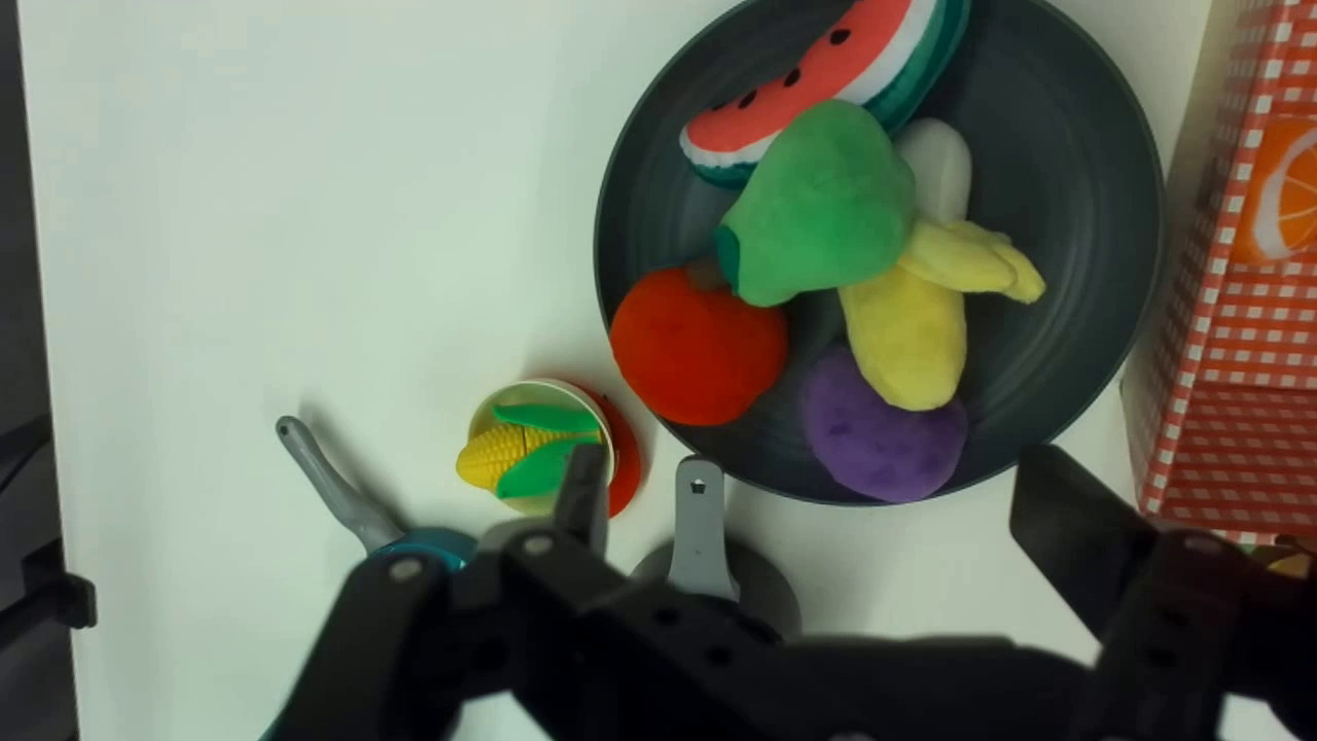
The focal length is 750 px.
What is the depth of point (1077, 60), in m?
0.309
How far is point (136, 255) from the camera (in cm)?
45.6
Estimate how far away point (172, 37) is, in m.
0.404
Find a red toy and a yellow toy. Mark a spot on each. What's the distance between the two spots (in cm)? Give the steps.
Red toy: pixel (700, 349), depth ~ 33.0 cm
Yellow toy: pixel (911, 340), depth ~ 30.2 cm
Gap in the image plane ~ 8.3 cm
Depth gap = 33.0 - 30.2 = 2.8 cm
Straight-line distance = sqrt(gap in the image plane**2 + depth gap**2) = sqrt(8.3**2 + 2.8**2) = 8.8 cm
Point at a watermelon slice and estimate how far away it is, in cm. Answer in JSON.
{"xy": [812, 78], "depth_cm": 29.7}
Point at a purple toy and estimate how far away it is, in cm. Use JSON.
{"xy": [885, 431], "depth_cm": 33.8}
